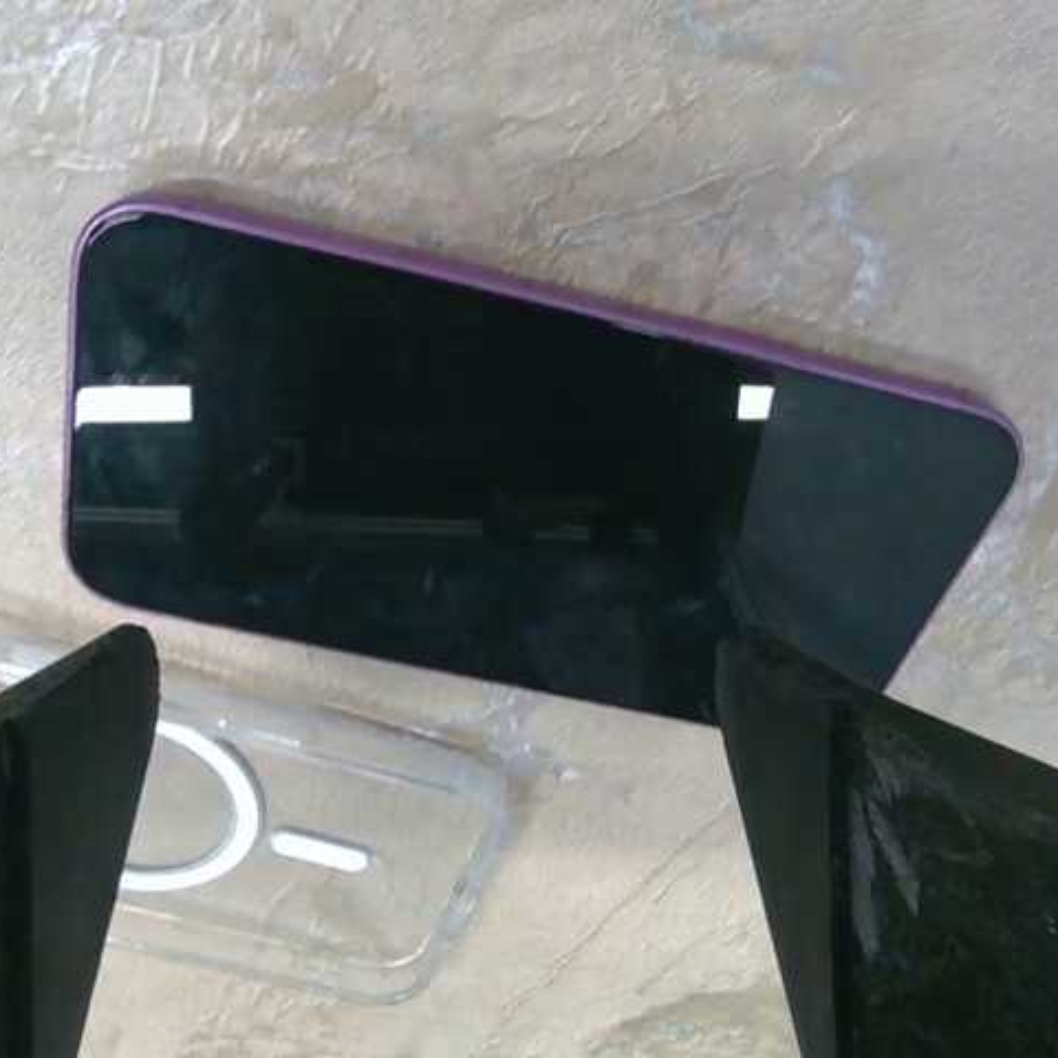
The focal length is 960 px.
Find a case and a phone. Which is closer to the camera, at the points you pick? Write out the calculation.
Case: pixel (322, 821), depth ≈ 20.5 cm
Phone: pixel (439, 463), depth ≈ 15.2 cm
Compare the depths: 15.2 < 20.5
Closer to the camera: phone
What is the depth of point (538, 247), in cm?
14.1
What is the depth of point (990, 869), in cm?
7.5
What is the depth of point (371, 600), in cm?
16.5
